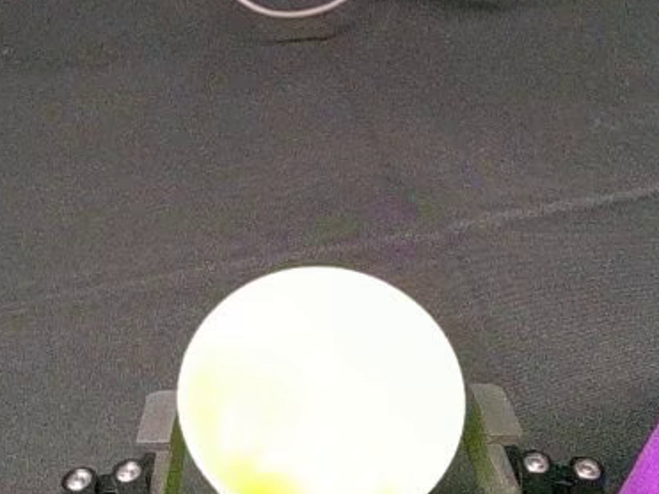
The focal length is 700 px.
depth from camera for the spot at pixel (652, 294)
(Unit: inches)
Close to 11.0 inches.

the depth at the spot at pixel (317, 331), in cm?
Depth: 18.1 centimeters.

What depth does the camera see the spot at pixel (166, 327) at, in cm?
It's about 25.9 centimeters away.

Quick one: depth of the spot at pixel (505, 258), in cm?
The camera is 28.7 centimeters from the spot at pixel (505, 258).

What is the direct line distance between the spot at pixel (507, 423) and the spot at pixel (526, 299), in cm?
About 11.1 centimeters apart.

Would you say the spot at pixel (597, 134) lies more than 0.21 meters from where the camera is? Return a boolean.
True

